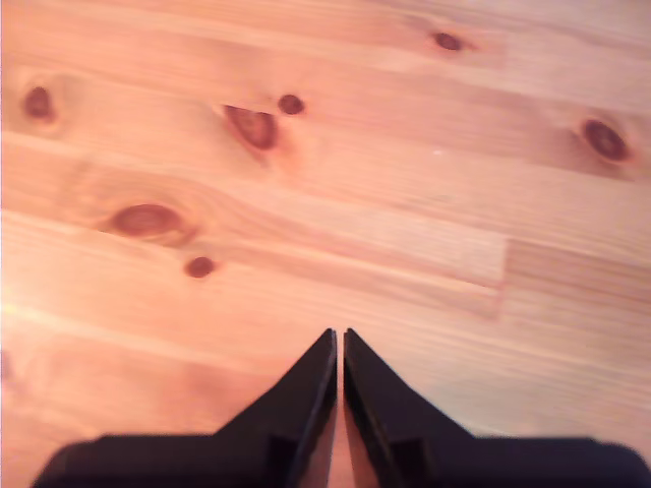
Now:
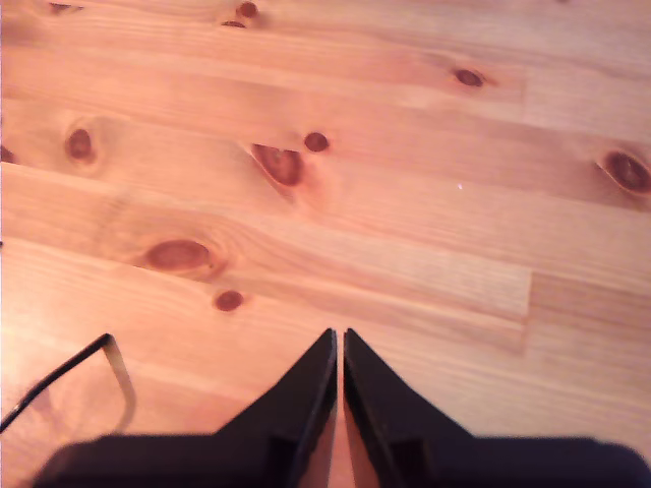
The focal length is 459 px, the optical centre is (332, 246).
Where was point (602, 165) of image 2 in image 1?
[580, 133]
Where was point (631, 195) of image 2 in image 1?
[607, 163]
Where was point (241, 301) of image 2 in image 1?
[213, 267]
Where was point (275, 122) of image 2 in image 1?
[248, 83]
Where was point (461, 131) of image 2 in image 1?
[440, 96]
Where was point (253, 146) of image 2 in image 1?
[225, 108]
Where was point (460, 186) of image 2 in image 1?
[438, 152]
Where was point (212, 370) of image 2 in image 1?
[183, 337]
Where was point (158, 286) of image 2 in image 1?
[125, 252]
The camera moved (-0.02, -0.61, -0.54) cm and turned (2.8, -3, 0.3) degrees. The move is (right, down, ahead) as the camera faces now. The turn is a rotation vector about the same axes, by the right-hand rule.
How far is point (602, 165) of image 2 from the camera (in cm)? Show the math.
In image 1: (580, 133)
Lens distortion: small
With the camera's turn undone = (580, 133) rotated by (-2.8, 3, -0.3) degrees = (608, 152)
Parallax in y = 152 − 165 = -13 px
Pixels from centre = 152 − 246 = -94 px
Depth = (focal length × move down − pixels from centre × move ahead) ÷ parallax = (459 × (-0.61) − (-94) × (-0.54)) ÷ (-13) = (-279.99 − 50.76) ÷ (-13) = -330.75 ÷ (-13) = 25.4 cm
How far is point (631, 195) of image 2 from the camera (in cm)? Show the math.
In image 1: (607, 163)
Lens distortion: small
With the camera's turn undone = (607, 163) rotated by (-2.8, 3, -0.3) degrees = (638, 182)
Parallax in y = 182 − 195 = -13 px
Pixels from centre = 182 − 246 = -64 px
Depth = (focal length × move down − pixels from centre × move ahead) ÷ parallax = (459 × (-0.61) − (-64) × (-0.54)) ÷ (-13) = (-279.99 − 34.56) ÷ (-13) = -314.55 ÷ (-13) = 24.2 cm
